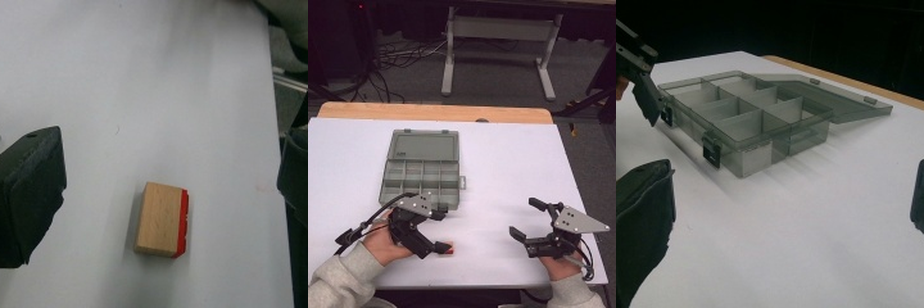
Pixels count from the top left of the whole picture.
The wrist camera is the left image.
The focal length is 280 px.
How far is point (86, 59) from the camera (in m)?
0.212
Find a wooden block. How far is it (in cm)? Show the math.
Position in the image: (161, 220)
Opposite edges: (158, 254), (170, 186)
Apparent size = √((170 - 158)² + (254 - 186)²) = 69 px
True size ≈ 3.7 cm
Depth = focal length × true size / apparent size = 280 × 3.7 / 69 = 15.0 cm
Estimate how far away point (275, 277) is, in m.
0.155
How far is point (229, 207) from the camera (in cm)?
17.2
